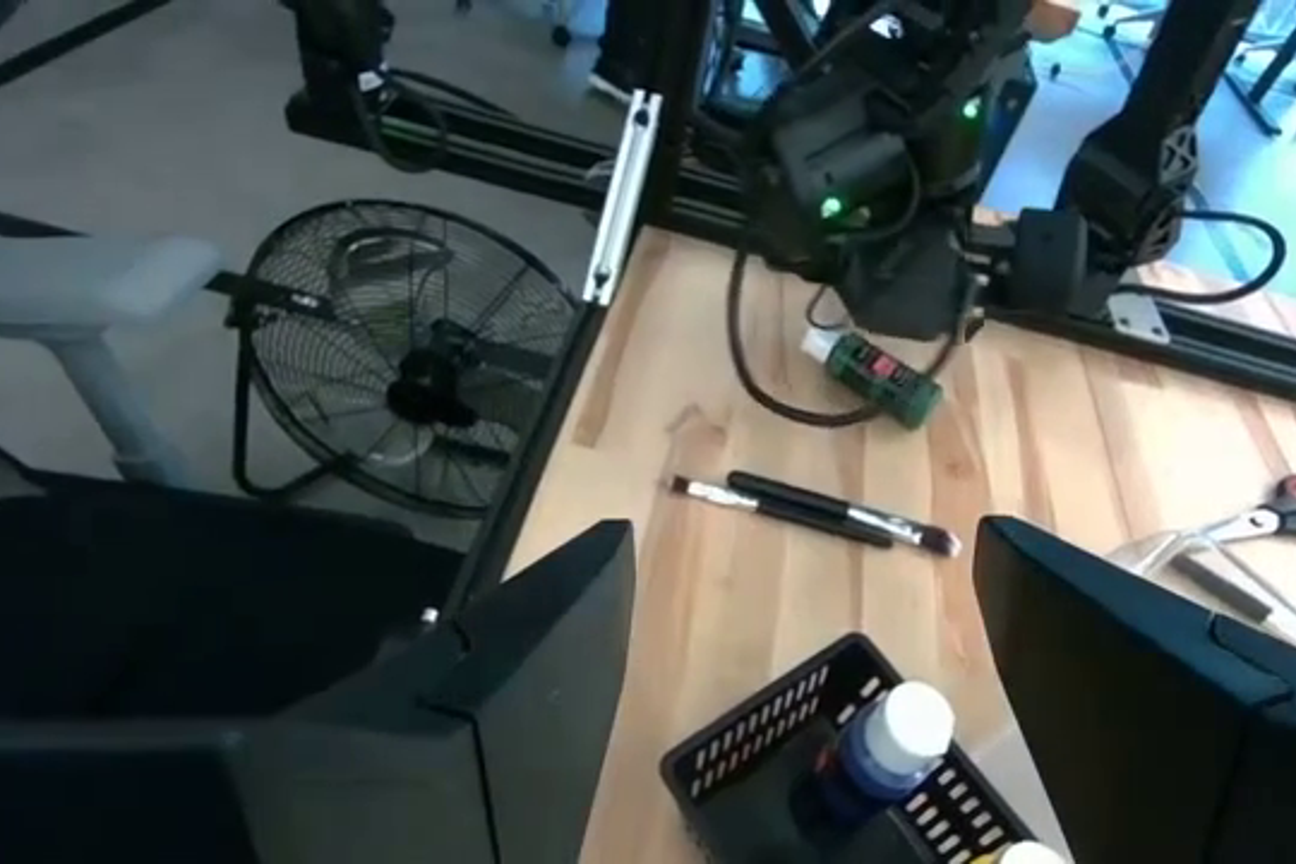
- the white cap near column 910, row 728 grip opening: 2.6 centimeters
